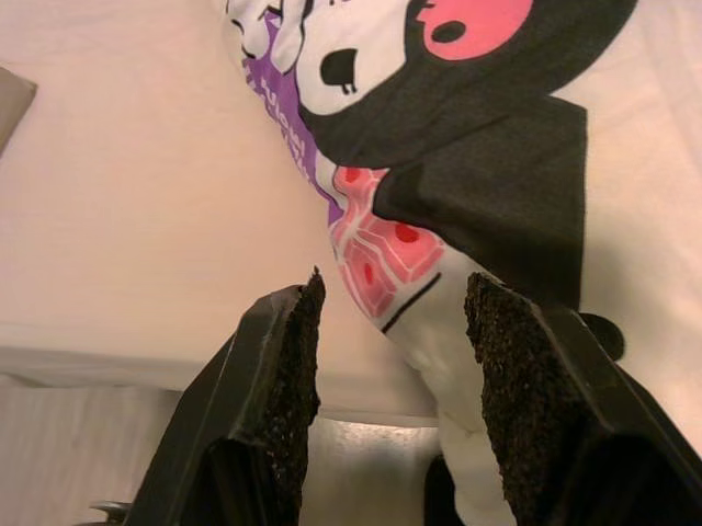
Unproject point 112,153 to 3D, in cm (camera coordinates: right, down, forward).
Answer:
(-16.0, -7.2, 29.9)

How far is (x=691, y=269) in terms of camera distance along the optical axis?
118 mm

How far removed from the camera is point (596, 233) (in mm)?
126

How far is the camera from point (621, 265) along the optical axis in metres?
0.123

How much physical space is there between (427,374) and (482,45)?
0.377ft

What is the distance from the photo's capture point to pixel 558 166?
132mm

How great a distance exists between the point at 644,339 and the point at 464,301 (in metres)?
0.048

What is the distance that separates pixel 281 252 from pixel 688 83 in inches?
7.69

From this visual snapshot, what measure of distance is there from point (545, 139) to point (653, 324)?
0.060m

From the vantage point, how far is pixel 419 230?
0.151m

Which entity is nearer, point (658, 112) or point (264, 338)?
point (264, 338)

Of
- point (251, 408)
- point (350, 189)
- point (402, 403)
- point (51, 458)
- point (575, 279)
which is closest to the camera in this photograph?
point (251, 408)

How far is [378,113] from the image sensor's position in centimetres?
15.9

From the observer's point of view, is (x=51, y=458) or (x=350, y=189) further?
(x=51, y=458)

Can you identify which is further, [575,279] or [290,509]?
[575,279]

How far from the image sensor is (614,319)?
0.397 feet

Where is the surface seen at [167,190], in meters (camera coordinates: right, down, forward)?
(-0.117, -0.045, 0.284)

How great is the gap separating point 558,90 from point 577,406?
110 millimetres

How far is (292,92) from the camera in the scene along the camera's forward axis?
0.622 feet

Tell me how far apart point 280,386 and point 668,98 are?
5.39 inches

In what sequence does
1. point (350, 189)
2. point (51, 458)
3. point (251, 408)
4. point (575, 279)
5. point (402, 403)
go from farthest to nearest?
1. point (51, 458)
2. point (402, 403)
3. point (350, 189)
4. point (575, 279)
5. point (251, 408)

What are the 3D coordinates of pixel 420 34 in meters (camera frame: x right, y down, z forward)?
(0.025, -0.080, 0.157)

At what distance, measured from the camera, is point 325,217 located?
10.06 inches
